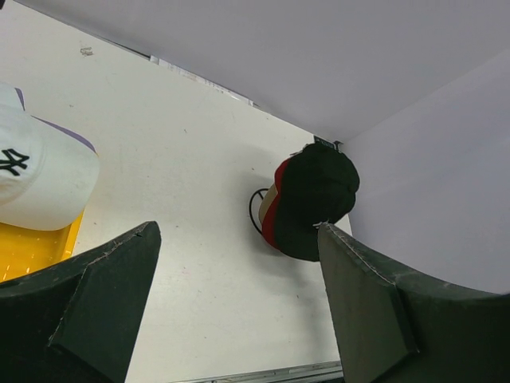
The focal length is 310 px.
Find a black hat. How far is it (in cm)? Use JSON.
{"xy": [317, 181], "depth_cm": 63.0}
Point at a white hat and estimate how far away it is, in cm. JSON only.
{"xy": [49, 163], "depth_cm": 46.0}
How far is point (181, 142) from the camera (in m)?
0.740
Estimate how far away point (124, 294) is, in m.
0.109
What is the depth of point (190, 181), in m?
0.714
